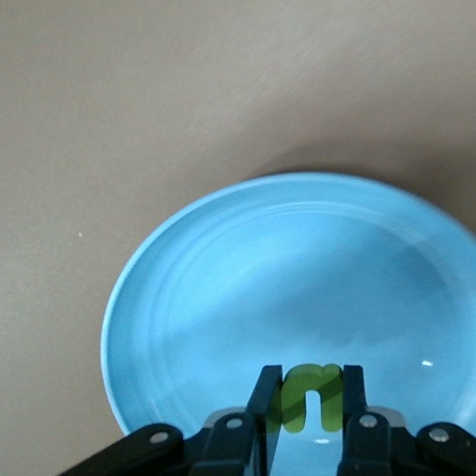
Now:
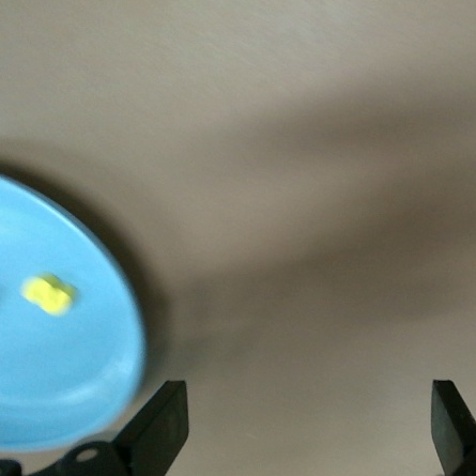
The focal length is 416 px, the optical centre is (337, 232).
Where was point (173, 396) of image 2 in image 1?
on the gripper
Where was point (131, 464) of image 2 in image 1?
on the gripper
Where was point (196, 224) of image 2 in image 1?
out of view
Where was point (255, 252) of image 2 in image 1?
out of view
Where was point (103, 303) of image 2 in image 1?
[455, 321]
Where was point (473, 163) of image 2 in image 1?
out of view
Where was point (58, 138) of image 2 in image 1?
[386, 120]
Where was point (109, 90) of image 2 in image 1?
[449, 40]
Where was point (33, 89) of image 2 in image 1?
[356, 65]
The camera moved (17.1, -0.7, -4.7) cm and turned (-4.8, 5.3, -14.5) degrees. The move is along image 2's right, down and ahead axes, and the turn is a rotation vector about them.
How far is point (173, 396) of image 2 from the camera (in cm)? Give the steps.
In image 1: it moves with the camera, so can't triangulate
Depth ≈ 13.7 cm
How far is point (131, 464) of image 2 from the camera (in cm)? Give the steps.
In image 1: it moves with the camera, so can't triangulate
Depth ≈ 11.0 cm
